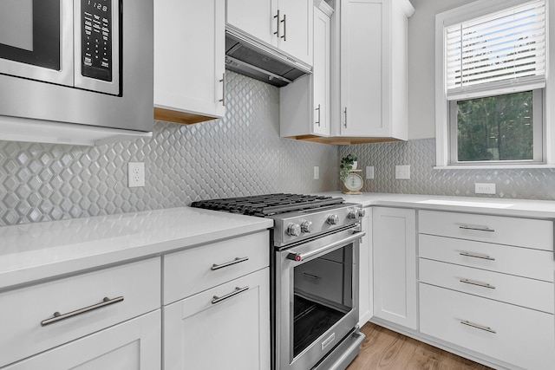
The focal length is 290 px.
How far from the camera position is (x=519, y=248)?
1.57 meters

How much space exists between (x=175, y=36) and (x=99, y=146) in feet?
2.01

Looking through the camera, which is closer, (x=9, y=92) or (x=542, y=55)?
(x=9, y=92)

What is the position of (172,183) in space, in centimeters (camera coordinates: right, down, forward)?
(-59, -1, 164)

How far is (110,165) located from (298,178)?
4.89 feet

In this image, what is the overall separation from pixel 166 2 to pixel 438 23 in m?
2.27

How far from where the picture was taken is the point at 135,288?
0.84 meters

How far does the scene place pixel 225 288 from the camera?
108cm

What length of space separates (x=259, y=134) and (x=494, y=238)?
160 cm

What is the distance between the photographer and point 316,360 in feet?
4.92

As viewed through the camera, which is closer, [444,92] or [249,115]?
[249,115]

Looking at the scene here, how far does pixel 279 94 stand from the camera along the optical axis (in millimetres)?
2303

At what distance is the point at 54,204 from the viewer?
4.03 ft

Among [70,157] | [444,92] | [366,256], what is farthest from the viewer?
[444,92]

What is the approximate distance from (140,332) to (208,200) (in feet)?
3.17

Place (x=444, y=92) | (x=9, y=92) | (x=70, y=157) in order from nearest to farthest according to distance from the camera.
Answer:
(x=9, y=92) → (x=70, y=157) → (x=444, y=92)

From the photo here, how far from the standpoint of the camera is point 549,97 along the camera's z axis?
6.61 ft

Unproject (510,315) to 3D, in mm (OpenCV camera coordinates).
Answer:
(1287, 724, 1606)

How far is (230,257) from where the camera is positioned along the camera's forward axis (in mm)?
1106

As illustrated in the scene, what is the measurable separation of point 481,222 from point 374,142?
1.27 meters

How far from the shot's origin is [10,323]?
629mm

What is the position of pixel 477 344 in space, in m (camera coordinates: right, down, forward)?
(1.18, 0.94, 1.72)
